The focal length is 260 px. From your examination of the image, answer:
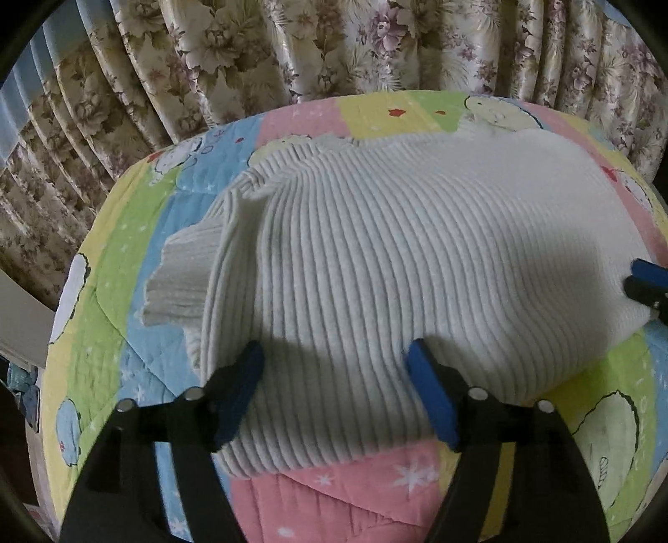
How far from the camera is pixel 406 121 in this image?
266 millimetres

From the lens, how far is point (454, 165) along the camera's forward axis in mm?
178

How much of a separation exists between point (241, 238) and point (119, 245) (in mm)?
228

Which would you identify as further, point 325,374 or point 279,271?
point 279,271

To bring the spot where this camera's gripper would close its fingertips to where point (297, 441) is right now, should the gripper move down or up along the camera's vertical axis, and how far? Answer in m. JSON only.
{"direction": "down", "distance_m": 0.038}

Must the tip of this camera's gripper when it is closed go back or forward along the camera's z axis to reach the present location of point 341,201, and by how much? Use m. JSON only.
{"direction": "forward", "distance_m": 0.031}

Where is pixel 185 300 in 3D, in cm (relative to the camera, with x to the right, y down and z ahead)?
(-8.0, 1.4, 12.1)

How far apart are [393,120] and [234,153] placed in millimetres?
202

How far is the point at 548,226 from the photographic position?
121mm

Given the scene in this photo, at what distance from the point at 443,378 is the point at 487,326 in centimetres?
4.5

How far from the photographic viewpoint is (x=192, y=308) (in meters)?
0.121

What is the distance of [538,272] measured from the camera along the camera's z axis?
11.4cm

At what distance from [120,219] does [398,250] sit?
0.363 meters

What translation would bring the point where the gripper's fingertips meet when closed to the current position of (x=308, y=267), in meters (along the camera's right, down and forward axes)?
(-0.013, -0.038, 0.000)

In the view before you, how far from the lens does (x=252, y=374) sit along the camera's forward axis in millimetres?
95

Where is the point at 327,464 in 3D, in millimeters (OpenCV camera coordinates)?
(-3, 87, 94)

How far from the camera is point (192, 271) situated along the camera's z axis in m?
0.136

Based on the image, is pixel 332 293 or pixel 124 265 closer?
pixel 332 293

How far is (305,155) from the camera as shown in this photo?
0.747 ft

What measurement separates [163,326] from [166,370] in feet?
0.118

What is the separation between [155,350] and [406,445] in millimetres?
178

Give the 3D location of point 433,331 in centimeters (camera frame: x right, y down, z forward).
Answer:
(4.6, 2.7, 11.2)

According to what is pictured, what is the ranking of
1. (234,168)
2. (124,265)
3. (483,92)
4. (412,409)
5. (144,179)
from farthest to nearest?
1. (483,92)
2. (144,179)
3. (234,168)
4. (124,265)
5. (412,409)

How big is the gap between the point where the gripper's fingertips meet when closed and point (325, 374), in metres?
0.025

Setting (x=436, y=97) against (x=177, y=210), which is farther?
(x=436, y=97)

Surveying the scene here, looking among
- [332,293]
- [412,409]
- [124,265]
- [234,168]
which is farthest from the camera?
[234,168]

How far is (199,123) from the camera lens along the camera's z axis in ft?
1.735
